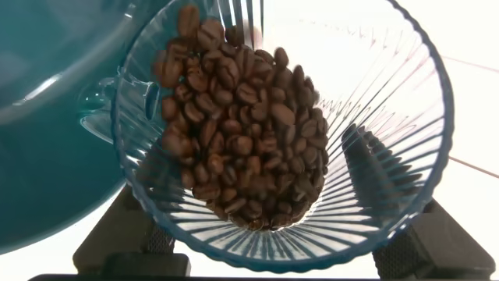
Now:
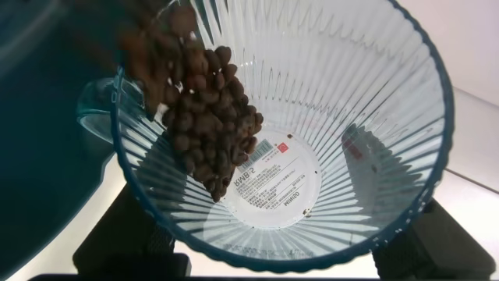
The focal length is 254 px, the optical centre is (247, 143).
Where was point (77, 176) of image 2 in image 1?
[113, 164]
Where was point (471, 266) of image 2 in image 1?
on the gripper
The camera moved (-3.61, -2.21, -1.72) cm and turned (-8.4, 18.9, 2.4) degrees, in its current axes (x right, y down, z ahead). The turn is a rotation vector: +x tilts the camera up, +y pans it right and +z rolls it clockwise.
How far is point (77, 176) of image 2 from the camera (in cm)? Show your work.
Match in image 1: (113, 164)
Lens distortion: small
With the camera's turn undone = (113, 164) rotated by (8.4, -18.9, -2.4) degrees = (-21, 136)
Disparity in x = -21 - 77 = -98 px
Pixels from centre = -21 - 247 = -268 px
Depth = (focal length * move right - pixels from centre * move ahead) / disparity = (254 * (-3.61) - (-268) * (-1.72)) / (-98) = (-916.94 - 460.96) / (-98) = -1377.9 / (-98) = 14.1 cm
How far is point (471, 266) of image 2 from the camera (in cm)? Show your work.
Match in image 1: it moves with the camera, so can't triangulate
Estimated depth ≈ 6.9 cm
